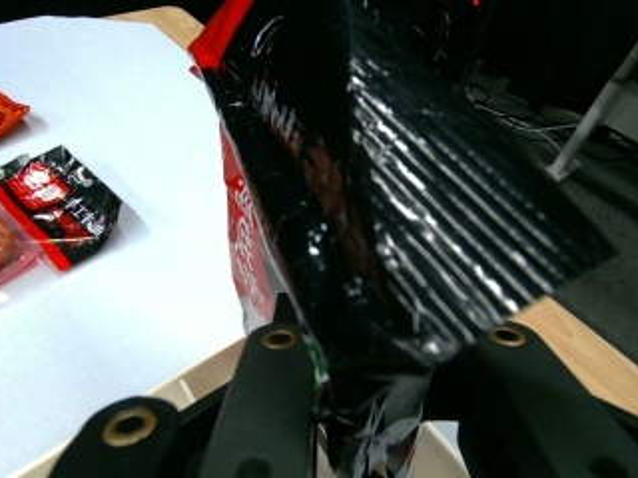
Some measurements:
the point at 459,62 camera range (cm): 184.5
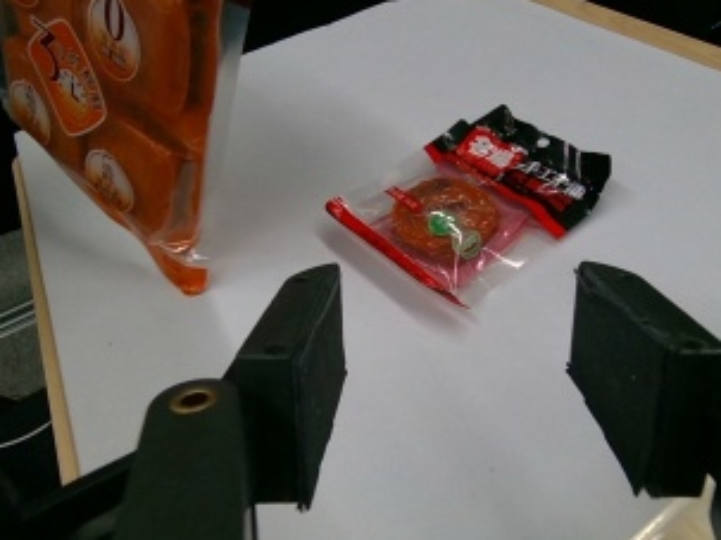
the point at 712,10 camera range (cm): 139.1
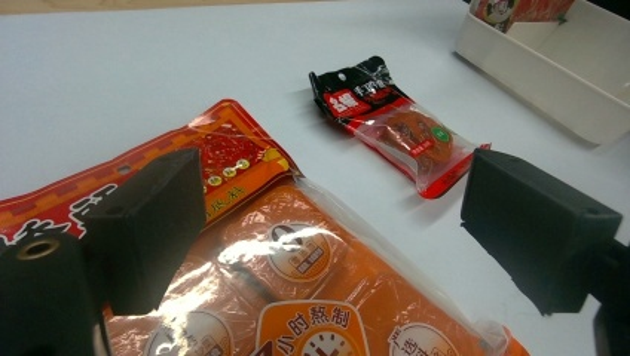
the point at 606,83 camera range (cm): 40.8
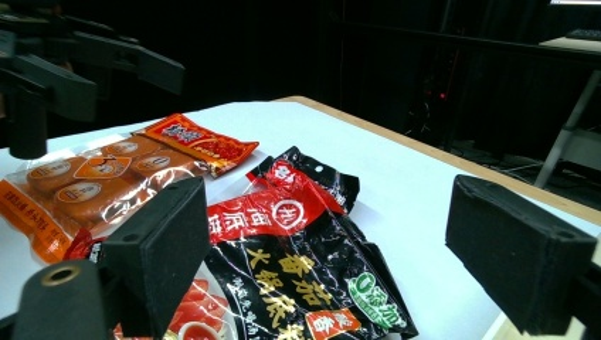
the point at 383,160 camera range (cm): 43.0
